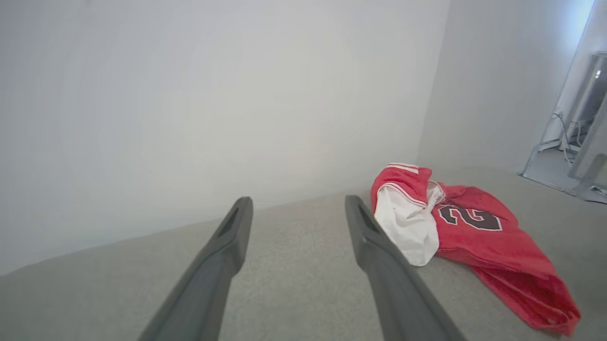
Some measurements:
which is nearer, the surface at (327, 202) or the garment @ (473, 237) The garment @ (473, 237).
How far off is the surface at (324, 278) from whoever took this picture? 0.275 m.
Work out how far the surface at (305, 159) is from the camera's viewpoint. 0.615 m.
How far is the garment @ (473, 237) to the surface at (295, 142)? 0.412 m.
